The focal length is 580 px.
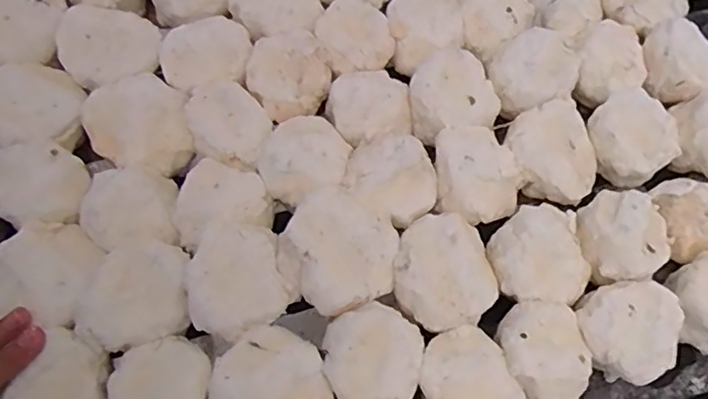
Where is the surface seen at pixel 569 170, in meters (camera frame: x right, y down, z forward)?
(0.172, -0.023, 0.465)

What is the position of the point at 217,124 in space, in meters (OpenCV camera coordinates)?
(-0.104, -0.058, 0.446)

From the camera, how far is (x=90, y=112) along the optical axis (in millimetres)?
442

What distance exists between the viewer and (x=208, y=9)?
18.88 inches

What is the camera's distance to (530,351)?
39.7 centimetres

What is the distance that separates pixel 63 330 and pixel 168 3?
0.266 m

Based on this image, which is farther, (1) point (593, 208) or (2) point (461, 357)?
(1) point (593, 208)

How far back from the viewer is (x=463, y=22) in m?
0.512

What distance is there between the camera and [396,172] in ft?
1.438

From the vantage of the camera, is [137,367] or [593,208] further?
[593,208]

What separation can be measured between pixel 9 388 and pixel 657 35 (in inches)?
22.19

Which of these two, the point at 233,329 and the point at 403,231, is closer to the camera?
the point at 233,329

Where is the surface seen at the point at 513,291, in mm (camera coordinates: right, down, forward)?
(117, 67, 428)

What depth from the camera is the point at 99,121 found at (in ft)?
1.450

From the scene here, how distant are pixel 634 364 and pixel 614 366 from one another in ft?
0.043

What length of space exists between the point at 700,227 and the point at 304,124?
0.323 meters

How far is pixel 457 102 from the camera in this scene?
1.537ft

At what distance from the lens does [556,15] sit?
1.708 feet

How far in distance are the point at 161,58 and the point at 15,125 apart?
11.7 centimetres

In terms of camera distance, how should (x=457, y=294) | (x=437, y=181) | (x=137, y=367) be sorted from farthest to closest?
(x=437, y=181) → (x=457, y=294) → (x=137, y=367)

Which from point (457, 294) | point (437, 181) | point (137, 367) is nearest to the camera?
point (137, 367)

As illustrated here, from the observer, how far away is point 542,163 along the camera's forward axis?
469 mm

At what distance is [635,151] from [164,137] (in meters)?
0.374
